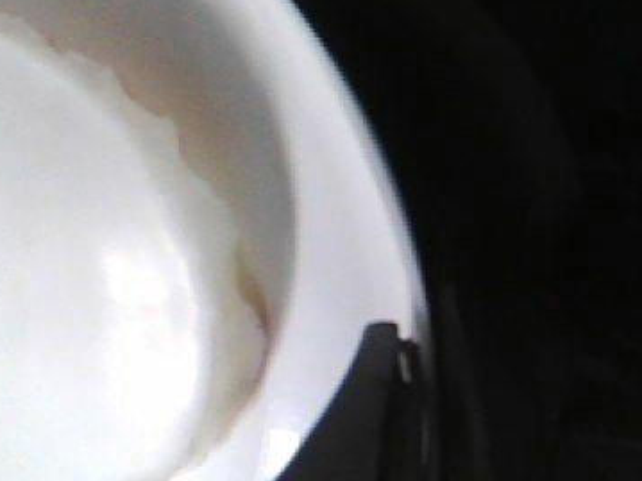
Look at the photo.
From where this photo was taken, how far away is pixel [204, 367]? The distance between the camera and pixel [204, 367] comes out to 13.7 centimetres.
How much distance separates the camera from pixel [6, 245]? Pixel [6, 245] has a depth from the camera of 14.2 centimetres.
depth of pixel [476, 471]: Pixel [476, 471] has a depth from the camera of 8.0 centimetres.
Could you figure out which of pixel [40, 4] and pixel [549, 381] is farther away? Comparing pixel [40, 4] with pixel [549, 381], the object at greater depth is pixel [549, 381].
